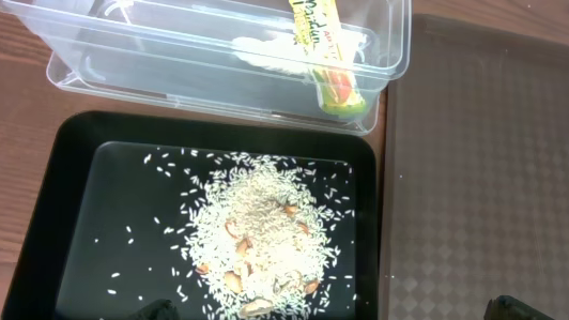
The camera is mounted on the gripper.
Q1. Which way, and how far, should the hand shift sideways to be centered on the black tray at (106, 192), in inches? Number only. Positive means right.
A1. -8

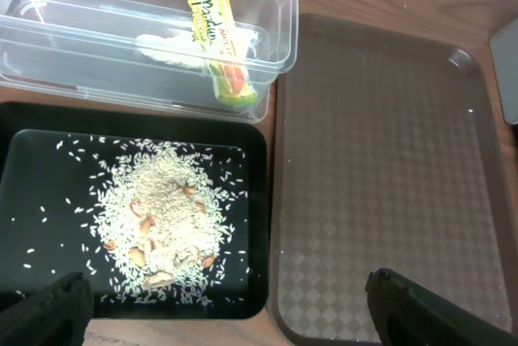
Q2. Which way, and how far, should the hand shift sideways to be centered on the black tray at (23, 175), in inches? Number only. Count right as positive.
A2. -8

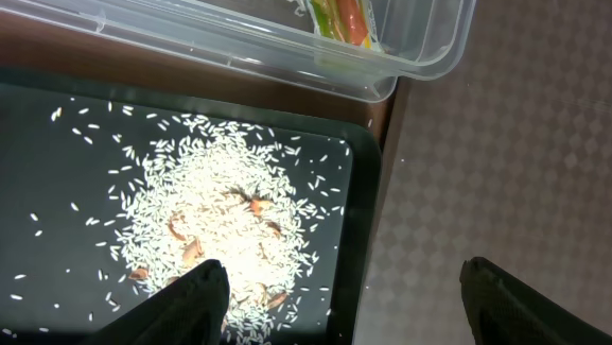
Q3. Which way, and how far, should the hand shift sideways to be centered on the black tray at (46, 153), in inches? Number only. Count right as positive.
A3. -8

